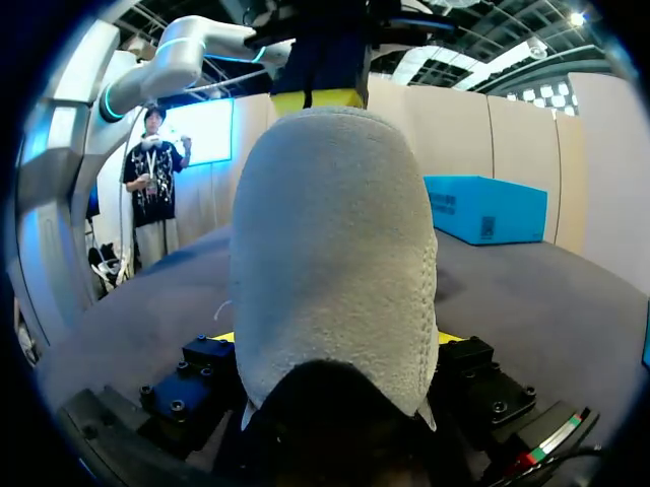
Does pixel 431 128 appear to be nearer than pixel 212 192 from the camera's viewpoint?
Yes

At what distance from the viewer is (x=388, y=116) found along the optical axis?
1.527m

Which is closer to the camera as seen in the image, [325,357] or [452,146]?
[325,357]

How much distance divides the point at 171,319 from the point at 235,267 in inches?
7.03

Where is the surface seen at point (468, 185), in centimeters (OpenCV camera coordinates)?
(26.5, -13.2, 36.6)

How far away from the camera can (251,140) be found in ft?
5.506

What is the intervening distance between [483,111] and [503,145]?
37.4 cm

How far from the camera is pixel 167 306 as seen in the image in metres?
0.176

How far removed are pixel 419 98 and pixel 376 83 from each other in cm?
43.4

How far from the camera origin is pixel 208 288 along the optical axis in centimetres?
22.6

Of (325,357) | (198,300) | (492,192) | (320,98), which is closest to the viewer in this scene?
(325,357)

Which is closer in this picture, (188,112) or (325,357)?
(325,357)

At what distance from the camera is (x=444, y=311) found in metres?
0.178

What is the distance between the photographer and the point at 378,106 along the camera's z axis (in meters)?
1.470

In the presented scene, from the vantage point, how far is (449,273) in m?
0.258

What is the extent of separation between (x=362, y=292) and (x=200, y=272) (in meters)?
0.310

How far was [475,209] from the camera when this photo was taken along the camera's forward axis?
0.356 m

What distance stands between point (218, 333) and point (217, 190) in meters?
1.998

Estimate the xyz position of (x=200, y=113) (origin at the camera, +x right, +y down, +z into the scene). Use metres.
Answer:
(-1.329, -1.310, 1.415)

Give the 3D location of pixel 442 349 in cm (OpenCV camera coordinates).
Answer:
(4.2, 4.1, 7.3)

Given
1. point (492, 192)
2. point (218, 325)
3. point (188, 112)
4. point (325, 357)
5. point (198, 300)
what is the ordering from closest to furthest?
point (325, 357) → point (218, 325) → point (198, 300) → point (492, 192) → point (188, 112)

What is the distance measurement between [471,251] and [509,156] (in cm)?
192.4

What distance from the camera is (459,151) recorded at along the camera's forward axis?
5.077ft
